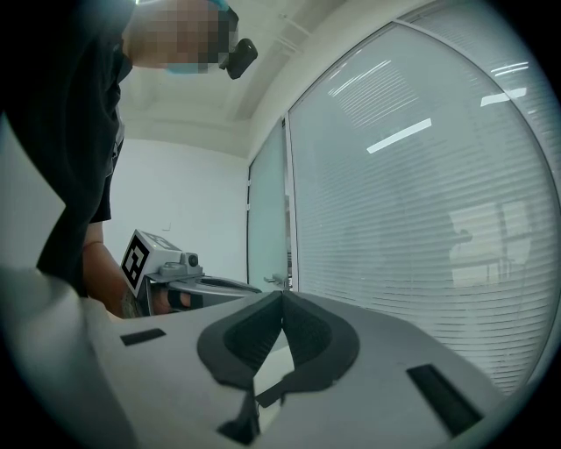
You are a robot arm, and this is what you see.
Which is the more faraway one, the point at (x=231, y=140) or the point at (x=300, y=305)? -> The point at (x=231, y=140)
Find out if the point at (x=401, y=268) is farther than 7 inches from the camera -> Yes
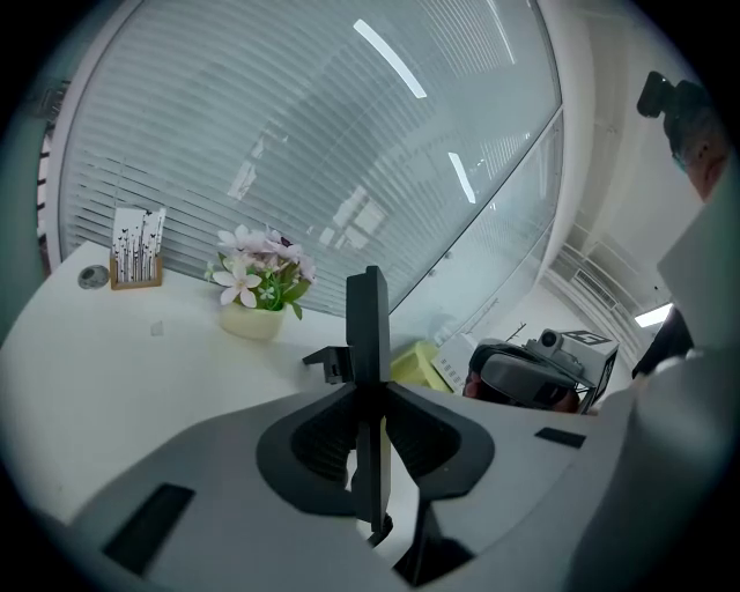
Which is the more faraway one, the point at (x=338, y=310) or the point at (x=466, y=288)? -> The point at (x=466, y=288)
Find out if the point at (x=438, y=245) is farther than 20 inches from the camera -> Yes
